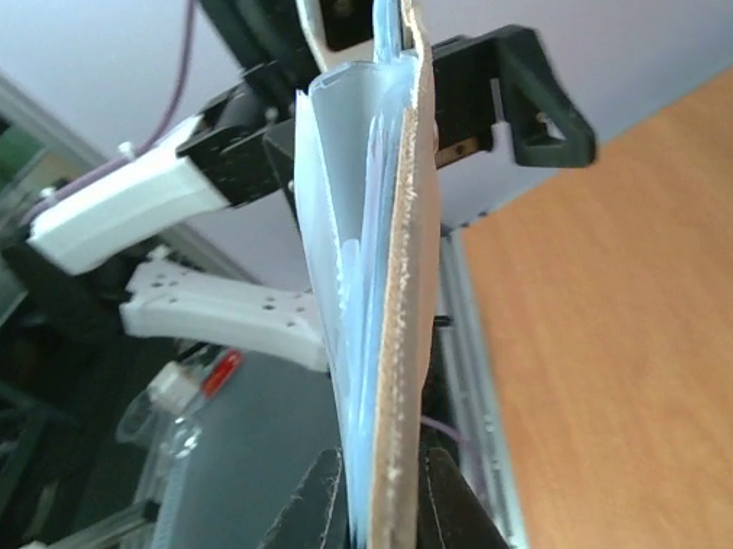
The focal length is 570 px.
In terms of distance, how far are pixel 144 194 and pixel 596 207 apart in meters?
0.47

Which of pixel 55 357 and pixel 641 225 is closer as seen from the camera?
pixel 641 225

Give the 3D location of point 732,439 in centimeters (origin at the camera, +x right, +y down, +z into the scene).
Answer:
(26.4, 11.9, 40.1)

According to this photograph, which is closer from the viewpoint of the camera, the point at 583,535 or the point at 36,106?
the point at 583,535

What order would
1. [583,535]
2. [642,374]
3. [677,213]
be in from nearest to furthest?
[583,535] < [642,374] < [677,213]

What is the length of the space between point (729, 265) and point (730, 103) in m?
0.22

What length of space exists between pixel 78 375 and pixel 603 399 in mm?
4322

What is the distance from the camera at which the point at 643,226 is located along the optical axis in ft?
1.87

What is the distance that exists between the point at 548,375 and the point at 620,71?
0.41 m

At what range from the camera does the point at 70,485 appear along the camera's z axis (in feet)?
10.35

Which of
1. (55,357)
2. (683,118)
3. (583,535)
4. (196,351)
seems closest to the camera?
(583,535)

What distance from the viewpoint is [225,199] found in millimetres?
401

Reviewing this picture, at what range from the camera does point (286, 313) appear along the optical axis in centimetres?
53.4

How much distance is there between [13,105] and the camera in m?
0.71

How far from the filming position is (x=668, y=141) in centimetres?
61.8

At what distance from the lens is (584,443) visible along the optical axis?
47.5 cm

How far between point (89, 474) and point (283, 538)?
11.553ft

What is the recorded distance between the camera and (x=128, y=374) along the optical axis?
11.633ft

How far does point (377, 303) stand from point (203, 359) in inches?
39.53

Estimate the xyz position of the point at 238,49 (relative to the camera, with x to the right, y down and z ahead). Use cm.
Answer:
(-7.5, -13.1, 33.4)

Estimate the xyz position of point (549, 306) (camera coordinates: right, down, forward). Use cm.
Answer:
(19.1, 3.3, 59.1)

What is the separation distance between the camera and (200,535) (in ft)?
2.41

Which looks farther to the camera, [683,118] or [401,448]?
[683,118]
